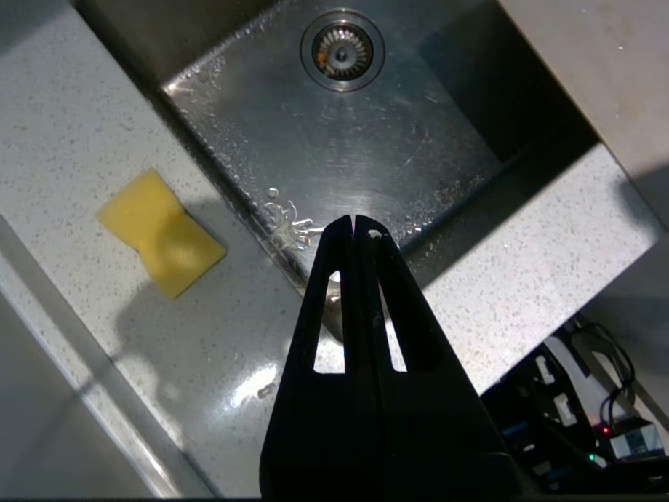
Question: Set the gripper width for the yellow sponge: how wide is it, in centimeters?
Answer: 5.2

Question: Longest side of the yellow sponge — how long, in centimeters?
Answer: 9.7

